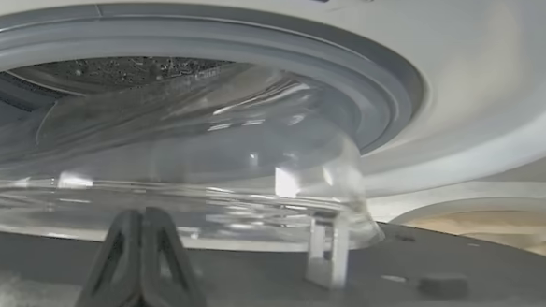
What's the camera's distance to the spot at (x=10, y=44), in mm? 173 mm
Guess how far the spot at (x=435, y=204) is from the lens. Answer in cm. 40.0 cm
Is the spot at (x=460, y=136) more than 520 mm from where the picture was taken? No
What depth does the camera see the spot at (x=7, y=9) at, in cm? 15.5 cm
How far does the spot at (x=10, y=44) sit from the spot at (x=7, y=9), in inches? 0.9 in
